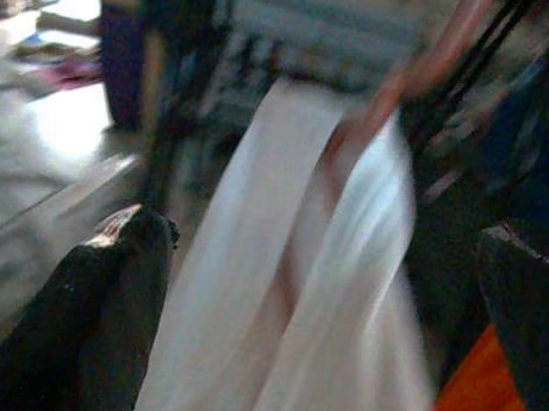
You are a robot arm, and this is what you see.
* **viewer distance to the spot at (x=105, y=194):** 100.2 cm
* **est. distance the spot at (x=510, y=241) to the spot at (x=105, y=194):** 99.2 cm
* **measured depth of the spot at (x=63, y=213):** 91.6 cm
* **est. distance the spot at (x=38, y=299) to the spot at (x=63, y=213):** 92.4 cm
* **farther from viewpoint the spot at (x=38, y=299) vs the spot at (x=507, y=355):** the spot at (x=507, y=355)
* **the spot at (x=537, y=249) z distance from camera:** 8.3 cm
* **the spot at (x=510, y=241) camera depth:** 9.1 cm
